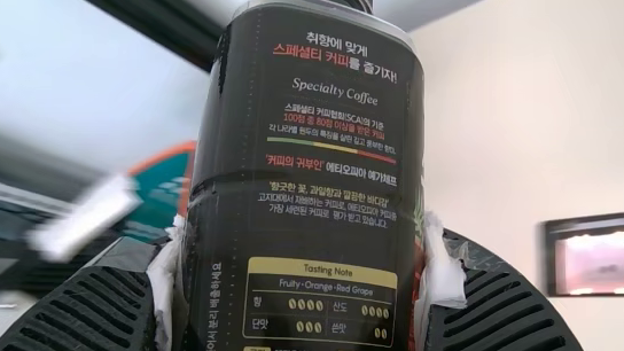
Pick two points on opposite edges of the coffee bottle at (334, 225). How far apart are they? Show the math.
True span ≈ 5.2 cm
Edges: (188, 212), (422, 233)
Apparent span = √((422 - 188)² + (233 - 212)²) = 235 px
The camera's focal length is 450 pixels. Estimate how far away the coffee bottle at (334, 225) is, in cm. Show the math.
Depth = focal length · true span / apparent span = 450 · 5.2 / 235 = 10.0 cm
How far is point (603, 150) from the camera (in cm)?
28.7
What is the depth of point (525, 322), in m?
0.08
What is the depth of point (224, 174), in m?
0.10
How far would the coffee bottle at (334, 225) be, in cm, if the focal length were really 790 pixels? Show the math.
Depth = focal length · true span / apparent span = 790 · 5.2 / 235 = 17.5 cm
